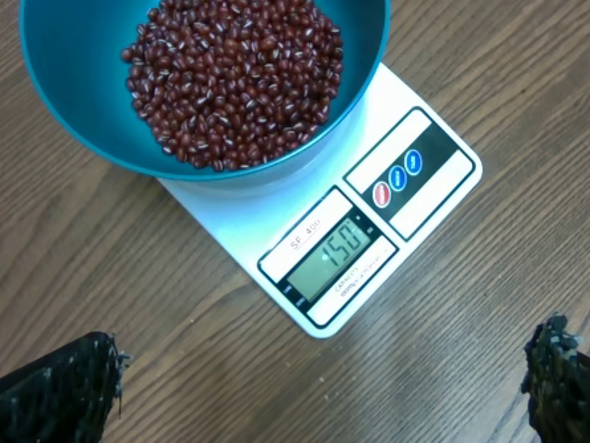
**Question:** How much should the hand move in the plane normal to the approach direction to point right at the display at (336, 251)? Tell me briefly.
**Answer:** Move the gripper 5 millimeters right and 66 millimeters down.

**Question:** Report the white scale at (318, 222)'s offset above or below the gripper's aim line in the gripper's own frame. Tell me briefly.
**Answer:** Move 50 millimeters down.

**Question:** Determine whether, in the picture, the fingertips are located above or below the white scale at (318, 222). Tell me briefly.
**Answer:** In the picture, the fingertips are below the white scale at (318, 222).

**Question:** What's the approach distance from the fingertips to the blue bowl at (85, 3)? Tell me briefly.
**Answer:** About 178 millimeters, forward only.

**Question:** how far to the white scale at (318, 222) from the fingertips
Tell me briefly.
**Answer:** roughly 165 millimeters

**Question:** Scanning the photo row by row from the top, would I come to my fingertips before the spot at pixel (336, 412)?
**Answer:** Yes.

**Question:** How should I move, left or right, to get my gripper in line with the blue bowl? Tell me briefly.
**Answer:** From what I can see, left.

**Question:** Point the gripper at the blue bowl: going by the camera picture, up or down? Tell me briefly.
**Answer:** Up, in the camera frame.

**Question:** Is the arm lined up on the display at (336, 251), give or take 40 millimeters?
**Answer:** no

